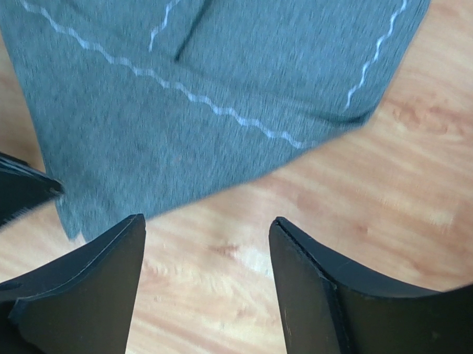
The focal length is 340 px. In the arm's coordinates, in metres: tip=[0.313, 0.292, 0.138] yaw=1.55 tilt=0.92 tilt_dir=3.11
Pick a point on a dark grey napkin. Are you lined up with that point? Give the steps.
Dark grey napkin: at (186, 90)
Where the gripper would land if it went straight down: (205, 214)
Offset right in the image ≈ -0.013 m
Offset up in the image ≈ 0.100 m
Image right, in the arm's axes = (cos(yaw), sin(yaw)) = (cos(1.55), sin(1.55)) = (0.021, 1.000)
Image up, in the arm's axes = (-sin(yaw), cos(yaw)) = (-1.000, 0.021)
Move = offset right × image right + offset up × image up = -0.013 × (0.021, 1.000) + 0.100 × (-1.000, 0.021) = (-0.100, -0.011) m
Target = tip + move = (0.313, 0.292) + (-0.100, -0.011) = (0.213, 0.281) m
Length of the move = √((-0.100)² + (-0.011)²) = 0.101 m
Lined up (within 0.02 m)? 0.101 ≥ 0.02, so no
